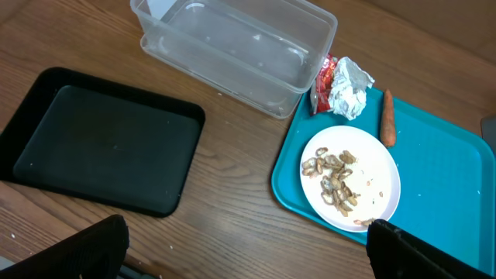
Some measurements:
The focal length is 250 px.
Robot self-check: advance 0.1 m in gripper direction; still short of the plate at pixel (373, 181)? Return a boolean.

true

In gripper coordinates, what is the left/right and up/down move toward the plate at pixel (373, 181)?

right 0.223 m / down 0.192 m

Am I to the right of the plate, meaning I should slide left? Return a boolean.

false

